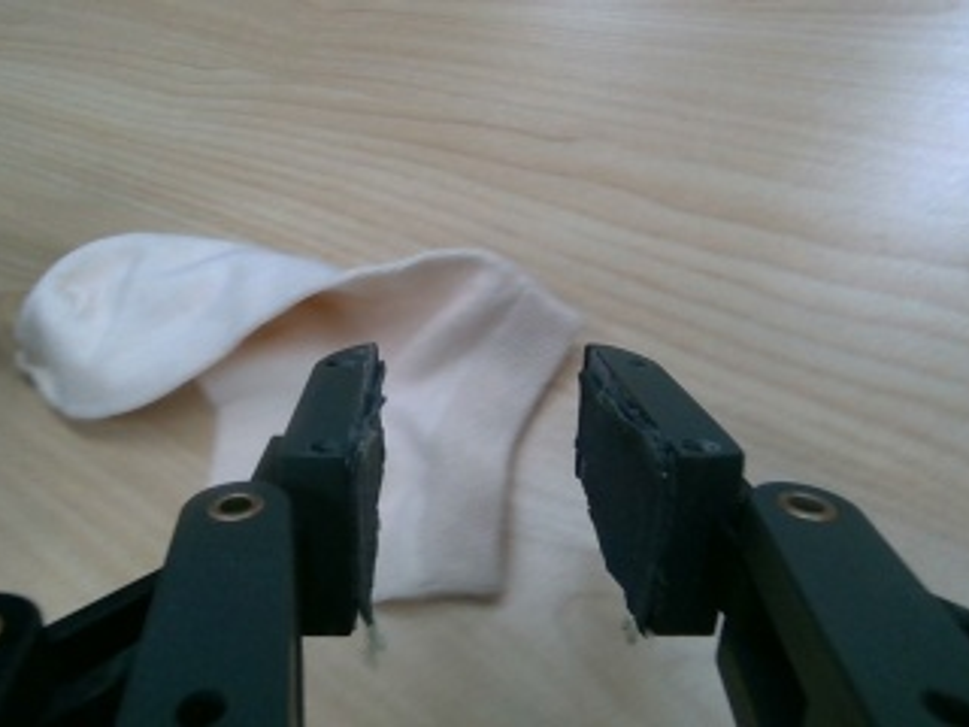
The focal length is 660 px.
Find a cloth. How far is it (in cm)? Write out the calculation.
Location: (158, 310)
Opposite edges: (26, 306), (514, 449)
Size in pixels = sqrt((514 - 26)**2 + (449 - 306)**2) = 509 px
Actual size ~ 12.8 cm
Distance from the camera = focal length * actual size / size in pixels = 660 * 12.8 / 509 = 16.6 cm
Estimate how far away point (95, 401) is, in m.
0.165
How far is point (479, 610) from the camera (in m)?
0.130
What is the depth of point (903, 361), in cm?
14.2
